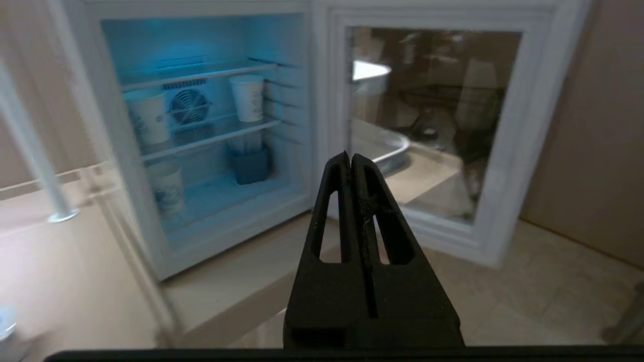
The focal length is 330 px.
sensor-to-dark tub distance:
751 millimetres
